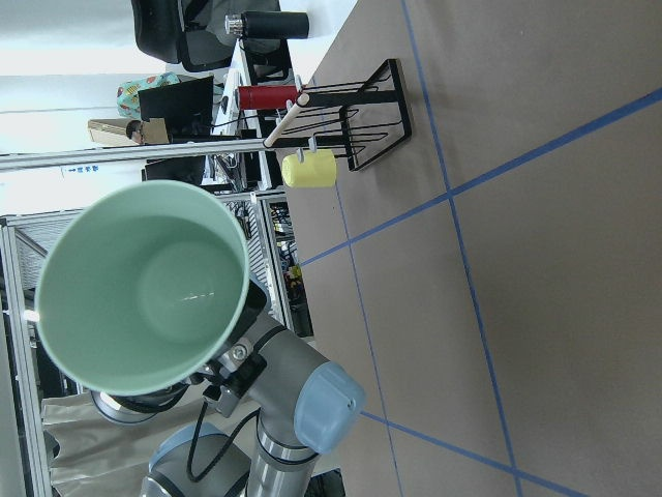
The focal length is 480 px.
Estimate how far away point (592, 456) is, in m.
0.53
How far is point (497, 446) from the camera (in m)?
0.69
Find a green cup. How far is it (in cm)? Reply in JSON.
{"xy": [143, 287], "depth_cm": 23.8}
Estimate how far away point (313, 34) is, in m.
1.33
